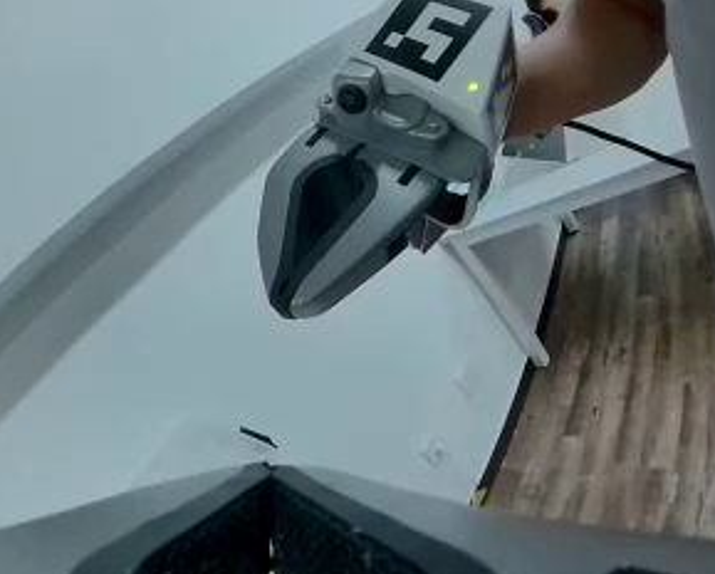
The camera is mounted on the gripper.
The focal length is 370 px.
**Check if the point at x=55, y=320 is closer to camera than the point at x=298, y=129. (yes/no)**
Yes

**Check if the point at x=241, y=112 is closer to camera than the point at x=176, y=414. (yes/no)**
No

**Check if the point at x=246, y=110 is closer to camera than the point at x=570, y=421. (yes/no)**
Yes

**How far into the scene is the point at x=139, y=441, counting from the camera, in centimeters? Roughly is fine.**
64

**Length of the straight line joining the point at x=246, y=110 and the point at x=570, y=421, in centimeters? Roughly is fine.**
144

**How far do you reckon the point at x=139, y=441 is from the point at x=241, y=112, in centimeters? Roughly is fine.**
84

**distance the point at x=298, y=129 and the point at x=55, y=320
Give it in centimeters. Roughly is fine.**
80

